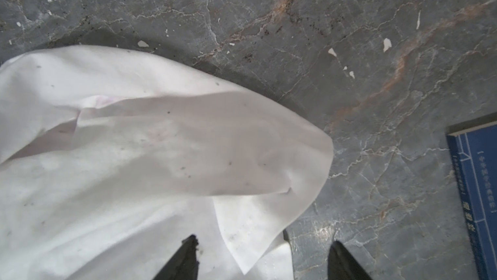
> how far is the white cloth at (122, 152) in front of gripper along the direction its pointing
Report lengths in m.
0.08 meters
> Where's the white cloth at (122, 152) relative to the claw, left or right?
left
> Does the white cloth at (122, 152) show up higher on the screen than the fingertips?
yes
